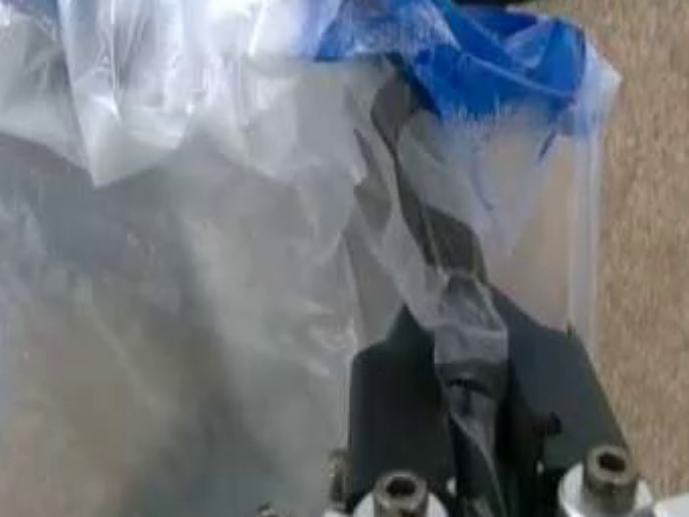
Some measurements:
Operator: Let me know the depth of pixel x=637, y=198. Report lengths in millimetres.
Robot: ~387 millimetres
Operator: Tell me how far into the scene pixel x=665, y=255 sits, measured from the camera. Report lengths in millimetres.
Robot: ~368 millimetres
Operator: Which has the larger distance to the camera, pixel x=633, y=263 or pixel x=574, y=505?
Robot: pixel x=633, y=263
